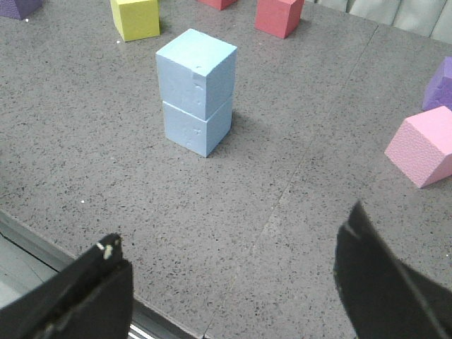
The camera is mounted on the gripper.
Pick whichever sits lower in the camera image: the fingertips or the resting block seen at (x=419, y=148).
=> In the camera image, the fingertips appear lower than the resting block seen at (x=419, y=148).
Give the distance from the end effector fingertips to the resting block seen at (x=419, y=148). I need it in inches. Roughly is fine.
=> The gap from the gripper tips to the resting block seen at (x=419, y=148) is around 14 inches.
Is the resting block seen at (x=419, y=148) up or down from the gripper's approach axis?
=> In the end effector's frame, the vertical direction toward the resting block seen at (x=419, y=148) is down.
